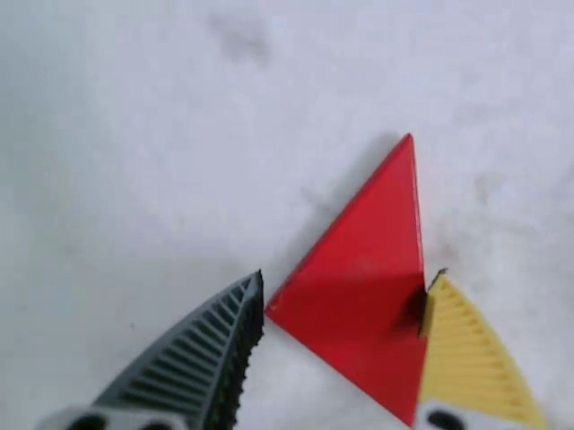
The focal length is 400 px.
Which is closer to the camera if you compare the spot at pixel (569, 122) and the spot at pixel (119, 297)?
The spot at pixel (569, 122)
